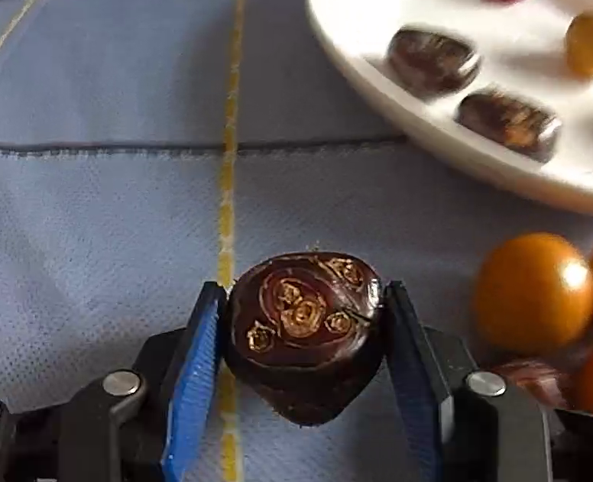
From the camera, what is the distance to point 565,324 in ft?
0.382

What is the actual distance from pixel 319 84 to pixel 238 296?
0.134m

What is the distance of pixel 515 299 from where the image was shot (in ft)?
0.399

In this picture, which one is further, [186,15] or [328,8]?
[186,15]

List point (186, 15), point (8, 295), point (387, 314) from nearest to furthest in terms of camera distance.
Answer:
point (387, 314) < point (8, 295) < point (186, 15)

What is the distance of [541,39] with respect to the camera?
0.788 feet

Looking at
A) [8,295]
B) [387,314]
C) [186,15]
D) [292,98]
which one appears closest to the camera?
[387,314]

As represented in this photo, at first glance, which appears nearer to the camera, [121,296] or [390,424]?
[390,424]

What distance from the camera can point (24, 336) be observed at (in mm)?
138

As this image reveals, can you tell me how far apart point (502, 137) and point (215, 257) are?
0.354 ft

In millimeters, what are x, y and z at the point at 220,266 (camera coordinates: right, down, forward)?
(-26, 9, 157)

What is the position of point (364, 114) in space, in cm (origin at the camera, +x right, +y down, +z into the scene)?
(3.0, -5.6, 20.2)

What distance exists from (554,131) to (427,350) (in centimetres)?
11.3

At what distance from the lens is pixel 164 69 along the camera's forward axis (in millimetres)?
219

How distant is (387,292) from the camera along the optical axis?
0.118 meters

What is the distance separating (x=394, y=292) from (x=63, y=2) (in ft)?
0.972

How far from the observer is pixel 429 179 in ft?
0.595

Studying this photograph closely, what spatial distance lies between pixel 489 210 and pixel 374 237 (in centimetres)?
4.9

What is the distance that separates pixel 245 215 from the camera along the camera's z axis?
0.170 meters

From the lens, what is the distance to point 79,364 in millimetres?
135

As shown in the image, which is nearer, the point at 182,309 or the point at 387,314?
the point at 387,314

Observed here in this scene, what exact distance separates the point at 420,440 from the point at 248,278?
5.8 centimetres

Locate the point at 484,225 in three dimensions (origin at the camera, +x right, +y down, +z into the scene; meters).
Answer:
(0.071, -0.004, 0.168)
